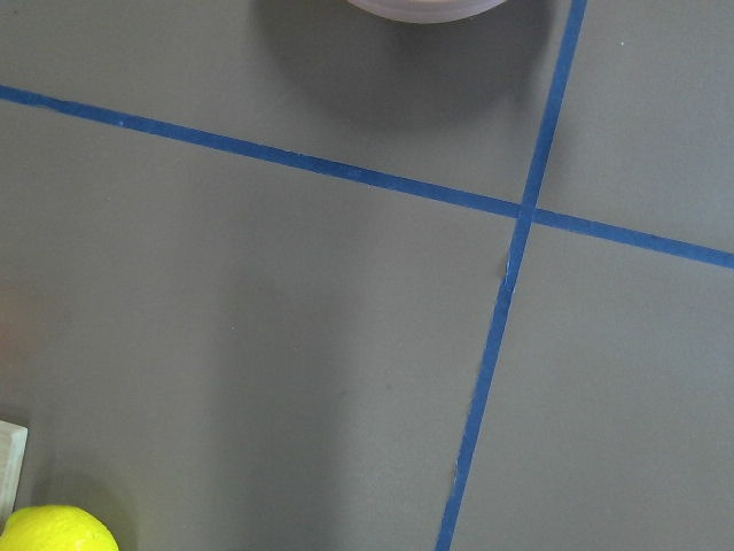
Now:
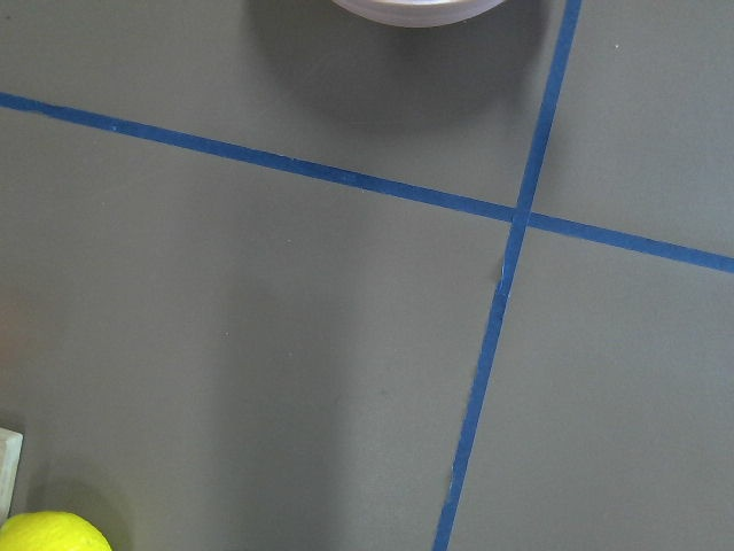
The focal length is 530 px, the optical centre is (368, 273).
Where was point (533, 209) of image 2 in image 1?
[539, 205]
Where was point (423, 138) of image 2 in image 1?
[429, 134]
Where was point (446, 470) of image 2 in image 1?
[451, 464]
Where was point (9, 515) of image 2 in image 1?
[14, 509]
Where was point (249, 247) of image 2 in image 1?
[255, 242]
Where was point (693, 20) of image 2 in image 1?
[697, 18]
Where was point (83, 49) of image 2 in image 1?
[90, 44]
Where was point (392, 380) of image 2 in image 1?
[397, 375]
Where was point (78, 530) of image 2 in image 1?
[83, 524]
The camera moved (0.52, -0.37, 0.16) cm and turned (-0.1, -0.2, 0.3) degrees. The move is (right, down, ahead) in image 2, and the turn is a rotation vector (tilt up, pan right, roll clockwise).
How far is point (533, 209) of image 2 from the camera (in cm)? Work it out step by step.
Match in image 1: (539, 205)
Lens distortion: small
With the camera's turn undone = (539, 205) rotated by (0.1, 0.2, -0.3) degrees = (541, 203)
Shift in x = 541 - 533 = 8 px, too small to triangulate
Depth by eye ~ 35.9 cm
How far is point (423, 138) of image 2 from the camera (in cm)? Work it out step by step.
Match in image 1: (429, 134)
Lens distortion: small
With the camera's turn undone = (429, 134) rotated by (0.1, 0.2, -0.3) degrees = (430, 133)
Shift in x = 430 - 423 = 7 px, too small to triangulate
Depth by eye ~ 36.1 cm
